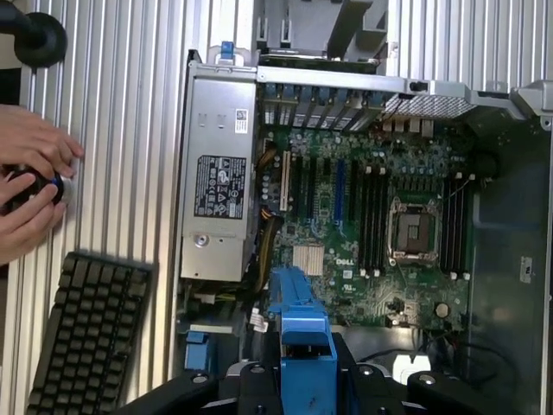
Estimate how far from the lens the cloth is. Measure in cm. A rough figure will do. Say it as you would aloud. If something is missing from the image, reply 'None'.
None

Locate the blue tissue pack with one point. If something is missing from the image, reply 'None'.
None

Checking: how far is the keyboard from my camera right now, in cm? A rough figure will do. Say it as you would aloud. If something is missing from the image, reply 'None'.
forty-eight centimetres

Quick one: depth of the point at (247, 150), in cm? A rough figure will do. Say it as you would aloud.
thirty-five centimetres

